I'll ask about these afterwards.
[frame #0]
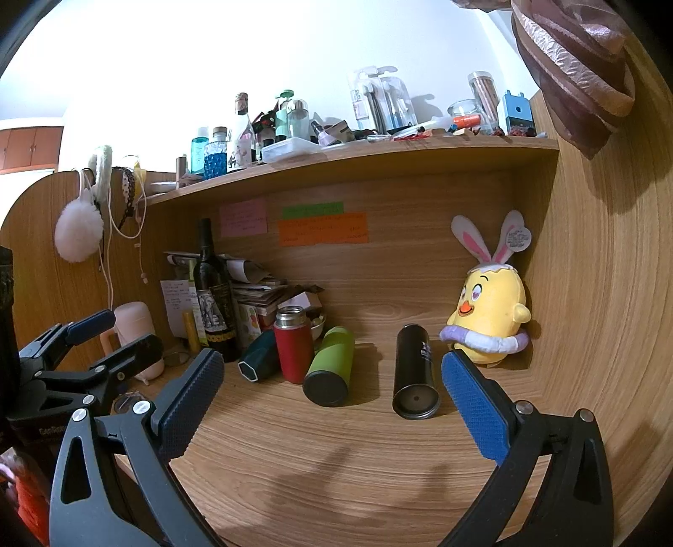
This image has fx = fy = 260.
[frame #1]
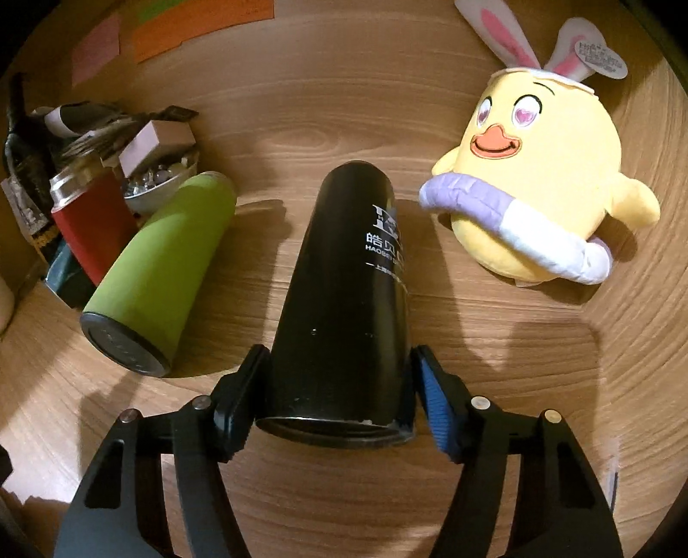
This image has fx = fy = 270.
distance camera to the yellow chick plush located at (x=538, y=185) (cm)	11.5
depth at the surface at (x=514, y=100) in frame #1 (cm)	11.7
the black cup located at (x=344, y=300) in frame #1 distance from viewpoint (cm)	10.2
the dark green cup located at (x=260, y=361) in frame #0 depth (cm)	41.8
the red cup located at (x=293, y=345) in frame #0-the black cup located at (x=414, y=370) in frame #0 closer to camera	black cup
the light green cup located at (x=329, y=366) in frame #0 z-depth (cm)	36.1
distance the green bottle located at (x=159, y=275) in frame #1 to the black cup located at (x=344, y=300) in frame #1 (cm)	11.1
